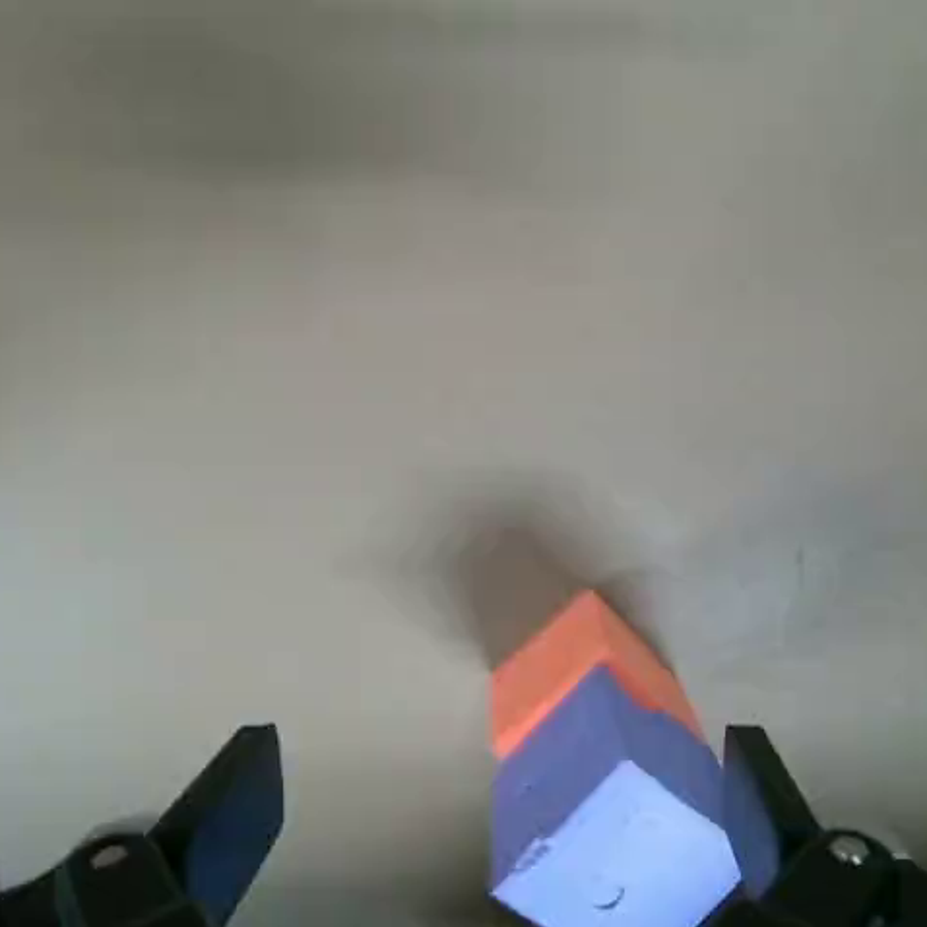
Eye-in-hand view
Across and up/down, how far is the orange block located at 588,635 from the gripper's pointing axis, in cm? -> It's 2.3 cm to the right and 2.5 cm down in the gripper's frame.
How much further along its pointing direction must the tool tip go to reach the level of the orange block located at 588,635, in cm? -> About 13.2 cm.
